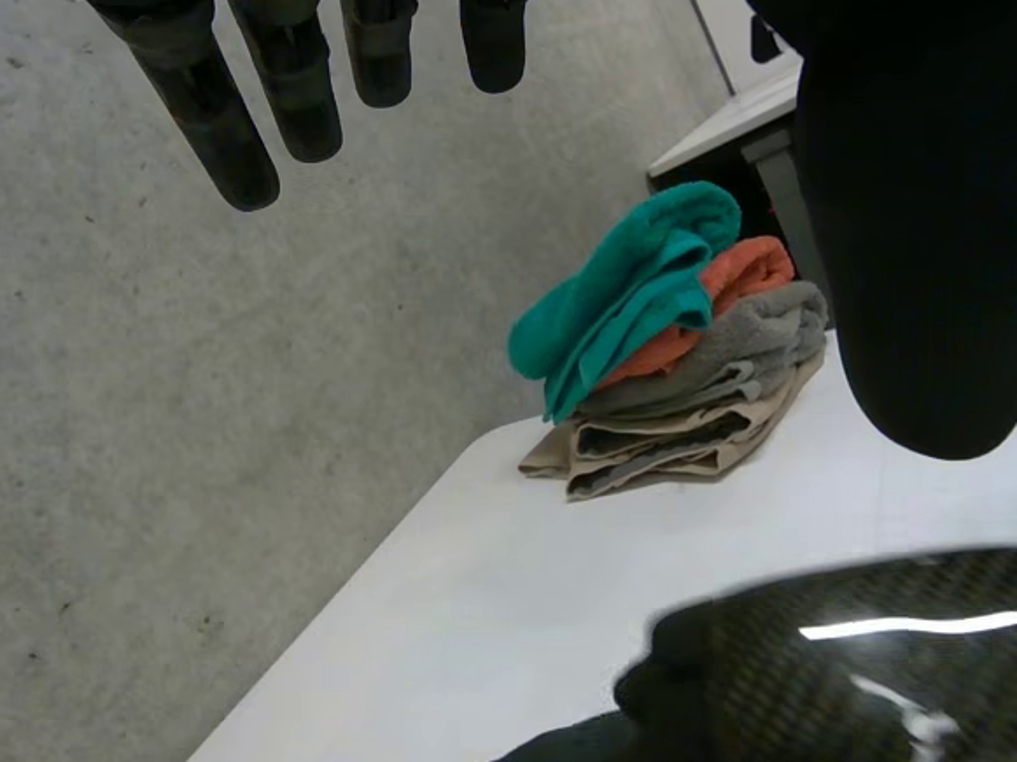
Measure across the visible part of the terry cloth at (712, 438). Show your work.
Real size ≈ 20.2 cm
Endpoints: (578, 500), (790, 404)
Size in the image = √((790 − 578)² + (500 − 404)²) = 233 px
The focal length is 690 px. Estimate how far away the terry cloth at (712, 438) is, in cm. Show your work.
Depth = focal length × real size ÷ size in the image = 690 × 20.2 ÷ 233 = 59.8 cm
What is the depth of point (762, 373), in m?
0.550
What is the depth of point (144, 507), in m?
0.607
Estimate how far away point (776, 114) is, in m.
1.493
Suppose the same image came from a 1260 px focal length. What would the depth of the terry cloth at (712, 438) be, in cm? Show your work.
Depth = focal length × real size ÷ size in the image = 1260 × 20.2 ÷ 233 = 109.2 cm
